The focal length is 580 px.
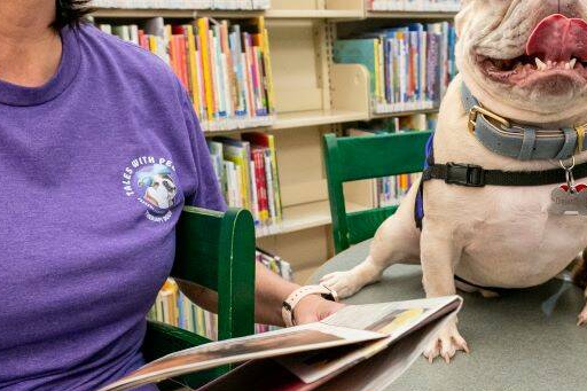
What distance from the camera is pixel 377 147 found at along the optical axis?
1299 millimetres

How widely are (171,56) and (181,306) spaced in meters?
0.81

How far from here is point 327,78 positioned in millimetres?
2377

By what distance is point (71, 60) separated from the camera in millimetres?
757

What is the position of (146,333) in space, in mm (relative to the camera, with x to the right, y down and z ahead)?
(-206, 186, 836)

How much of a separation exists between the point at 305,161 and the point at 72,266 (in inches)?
74.0

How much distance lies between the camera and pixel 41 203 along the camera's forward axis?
0.64 meters

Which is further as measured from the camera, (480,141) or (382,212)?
(382,212)

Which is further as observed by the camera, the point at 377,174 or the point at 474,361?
the point at 377,174

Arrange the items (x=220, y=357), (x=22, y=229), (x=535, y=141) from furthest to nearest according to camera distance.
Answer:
1. (x=535, y=141)
2. (x=22, y=229)
3. (x=220, y=357)

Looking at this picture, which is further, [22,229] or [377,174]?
[377,174]

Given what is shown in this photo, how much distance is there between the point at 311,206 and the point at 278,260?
0.50 metres

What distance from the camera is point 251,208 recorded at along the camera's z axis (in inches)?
80.4

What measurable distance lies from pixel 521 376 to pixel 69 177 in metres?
0.60

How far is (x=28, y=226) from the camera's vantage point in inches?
24.7

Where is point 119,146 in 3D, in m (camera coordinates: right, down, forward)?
(-0.22, -0.07, 0.73)

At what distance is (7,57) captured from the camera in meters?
0.70

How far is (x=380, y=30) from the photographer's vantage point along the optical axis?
8.01ft

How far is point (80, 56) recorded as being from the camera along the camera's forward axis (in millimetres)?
771

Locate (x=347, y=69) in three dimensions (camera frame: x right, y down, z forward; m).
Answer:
(0.22, -0.52, 2.28)

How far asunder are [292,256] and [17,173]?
1.96 m

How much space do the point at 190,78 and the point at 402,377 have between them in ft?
4.31

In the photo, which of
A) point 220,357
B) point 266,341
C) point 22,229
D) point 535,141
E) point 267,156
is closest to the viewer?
point 220,357
